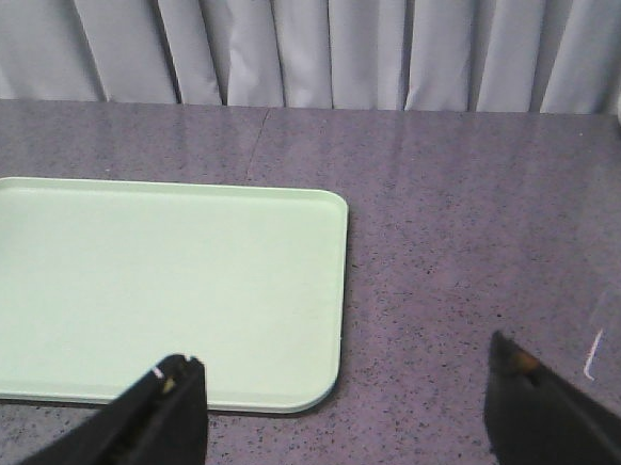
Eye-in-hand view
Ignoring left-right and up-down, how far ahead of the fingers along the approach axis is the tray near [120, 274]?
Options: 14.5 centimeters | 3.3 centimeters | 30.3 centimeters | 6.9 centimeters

30.3 centimeters

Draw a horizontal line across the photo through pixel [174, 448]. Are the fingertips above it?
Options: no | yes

yes

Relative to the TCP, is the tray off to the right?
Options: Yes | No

No

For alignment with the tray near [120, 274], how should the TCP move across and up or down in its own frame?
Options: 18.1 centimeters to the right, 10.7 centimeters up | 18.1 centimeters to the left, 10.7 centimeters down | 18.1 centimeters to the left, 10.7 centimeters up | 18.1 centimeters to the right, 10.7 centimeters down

18.1 centimeters to the left, 10.7 centimeters down

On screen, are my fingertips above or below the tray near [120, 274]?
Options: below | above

below

